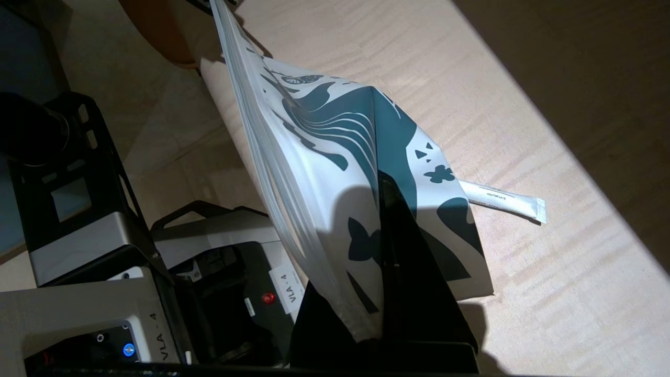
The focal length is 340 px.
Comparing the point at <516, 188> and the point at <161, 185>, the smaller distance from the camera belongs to the point at <516, 188>.
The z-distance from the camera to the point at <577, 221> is 225 millimetres.
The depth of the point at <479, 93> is 253 millimetres.
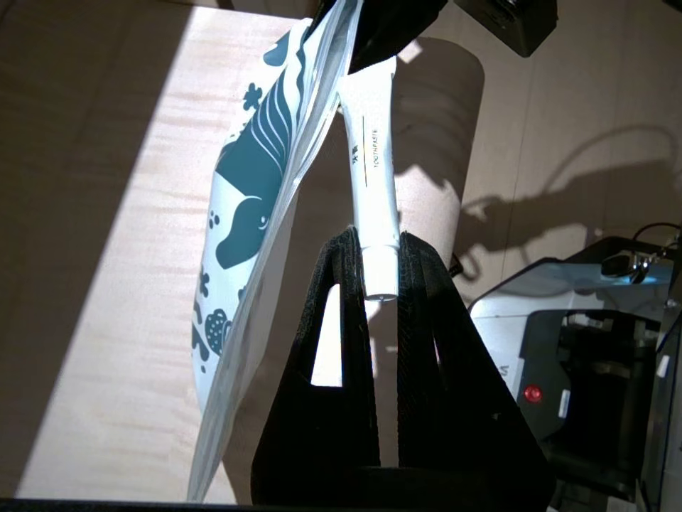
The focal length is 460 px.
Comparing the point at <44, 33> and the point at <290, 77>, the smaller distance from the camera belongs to the point at <290, 77>.
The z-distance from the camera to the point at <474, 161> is 1095 millimetres.
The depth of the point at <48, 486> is 262 millimetres.
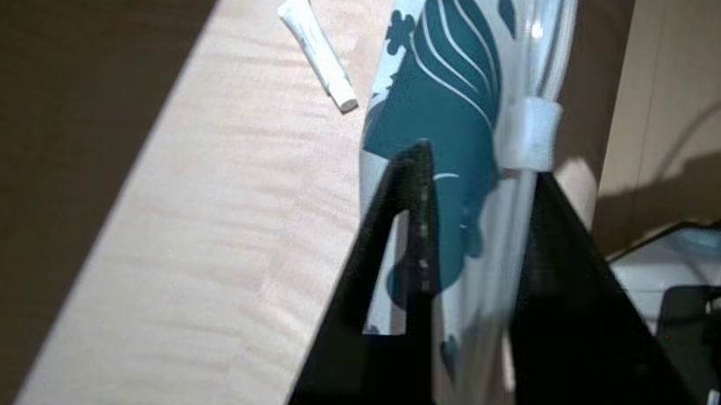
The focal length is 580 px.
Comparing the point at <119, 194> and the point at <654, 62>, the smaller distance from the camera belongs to the point at <119, 194>.
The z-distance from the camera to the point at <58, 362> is 261 millimetres.
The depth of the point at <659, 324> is 708 millimetres.
